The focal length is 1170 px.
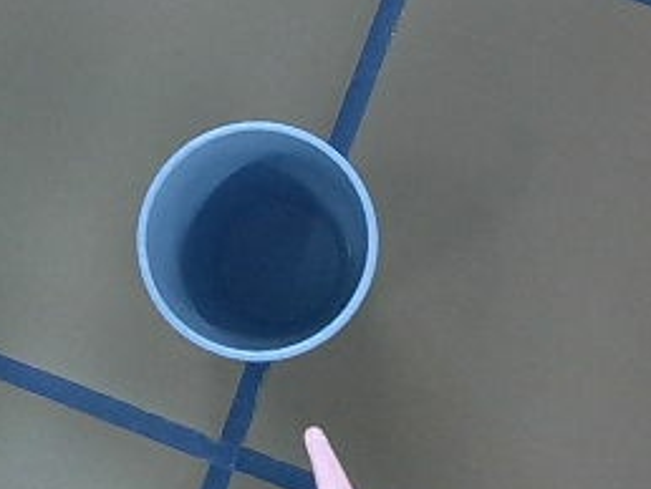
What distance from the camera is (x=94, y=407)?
48.4 centimetres

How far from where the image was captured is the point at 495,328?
0.478 metres

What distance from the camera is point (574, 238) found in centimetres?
47.9

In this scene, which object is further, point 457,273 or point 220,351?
point 457,273

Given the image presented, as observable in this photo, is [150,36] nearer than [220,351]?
No

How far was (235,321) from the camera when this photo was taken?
478mm

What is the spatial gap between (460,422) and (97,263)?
163 millimetres

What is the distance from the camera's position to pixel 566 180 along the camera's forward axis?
481 millimetres

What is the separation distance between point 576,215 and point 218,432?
0.559ft

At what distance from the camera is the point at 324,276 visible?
1.584 feet

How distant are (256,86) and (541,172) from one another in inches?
4.88

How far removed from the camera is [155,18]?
495 mm

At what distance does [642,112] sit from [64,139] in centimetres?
24.2

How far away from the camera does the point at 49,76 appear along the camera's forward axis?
0.496 metres

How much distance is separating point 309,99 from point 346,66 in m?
0.021

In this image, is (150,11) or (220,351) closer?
(220,351)

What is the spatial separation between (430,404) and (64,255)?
0.536 feet

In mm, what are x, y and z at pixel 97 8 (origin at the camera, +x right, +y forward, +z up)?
(-99, 497, 102)

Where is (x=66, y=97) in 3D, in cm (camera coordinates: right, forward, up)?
(-11.1, 49.5, 6.3)

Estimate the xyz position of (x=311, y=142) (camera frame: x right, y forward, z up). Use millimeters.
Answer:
(-5, 380, 34)

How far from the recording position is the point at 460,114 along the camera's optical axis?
485 mm
